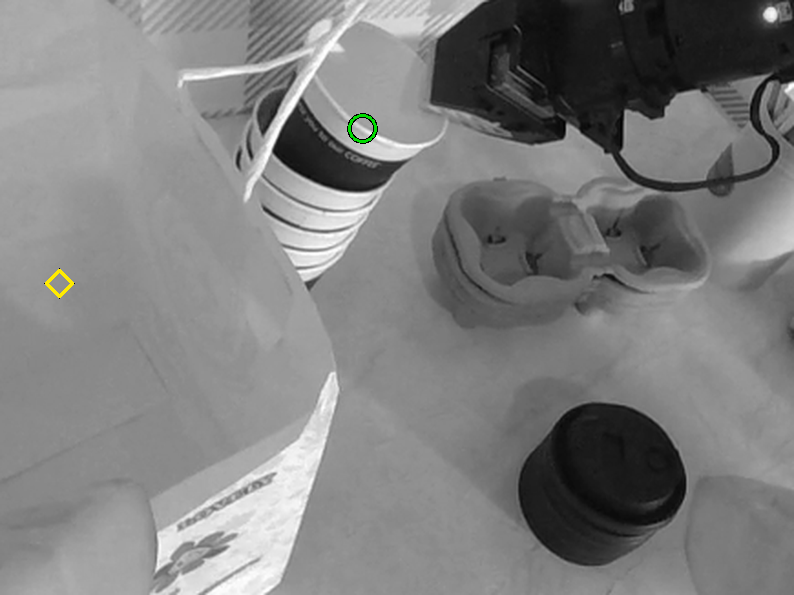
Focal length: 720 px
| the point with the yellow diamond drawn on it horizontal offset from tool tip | 21 cm left |
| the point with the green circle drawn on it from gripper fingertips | 27 cm |
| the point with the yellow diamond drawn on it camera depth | 43 cm |
